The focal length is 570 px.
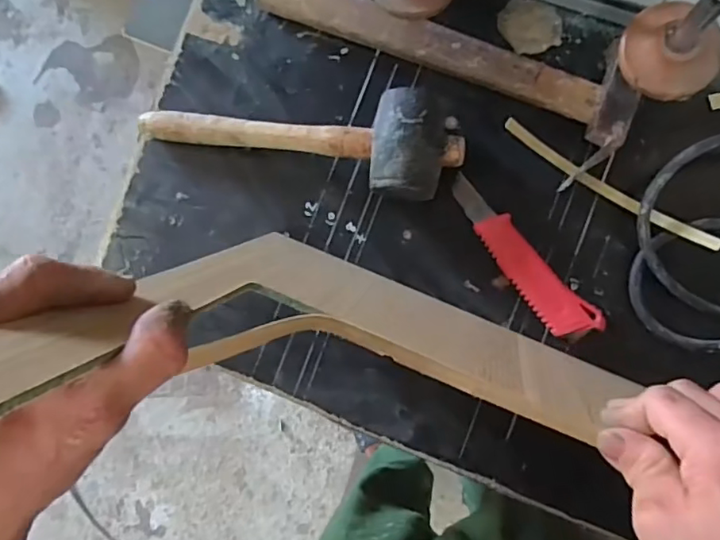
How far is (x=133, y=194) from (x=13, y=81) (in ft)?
4.011

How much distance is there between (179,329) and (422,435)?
28.4 centimetres

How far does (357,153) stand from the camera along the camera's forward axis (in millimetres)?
466

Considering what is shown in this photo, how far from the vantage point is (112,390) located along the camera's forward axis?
0.230m

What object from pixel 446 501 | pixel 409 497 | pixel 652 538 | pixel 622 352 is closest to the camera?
pixel 652 538

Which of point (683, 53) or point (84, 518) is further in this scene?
point (84, 518)

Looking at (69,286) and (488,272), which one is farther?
(488,272)

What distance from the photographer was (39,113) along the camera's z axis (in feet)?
4.734

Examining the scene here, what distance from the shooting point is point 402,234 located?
0.492m

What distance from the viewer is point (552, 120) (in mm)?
483

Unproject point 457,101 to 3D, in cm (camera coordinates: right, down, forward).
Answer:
(8.5, -14.6, 49.2)

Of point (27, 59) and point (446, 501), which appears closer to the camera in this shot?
point (446, 501)

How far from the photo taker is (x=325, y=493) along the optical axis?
133.0 centimetres

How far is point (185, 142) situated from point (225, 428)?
3.313 ft

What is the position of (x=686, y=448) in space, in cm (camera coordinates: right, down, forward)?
(16.7, 9.1, 29.0)

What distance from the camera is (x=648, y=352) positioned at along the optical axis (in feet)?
1.493

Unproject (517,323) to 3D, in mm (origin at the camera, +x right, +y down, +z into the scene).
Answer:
(132, 45, 477)

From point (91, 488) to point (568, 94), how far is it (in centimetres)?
141.7

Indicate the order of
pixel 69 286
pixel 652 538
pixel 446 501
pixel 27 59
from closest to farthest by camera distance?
pixel 69 286
pixel 652 538
pixel 446 501
pixel 27 59

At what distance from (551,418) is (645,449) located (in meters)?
0.053

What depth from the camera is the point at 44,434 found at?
0.221 m

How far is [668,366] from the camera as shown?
1.470 feet

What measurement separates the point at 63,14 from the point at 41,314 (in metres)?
1.525
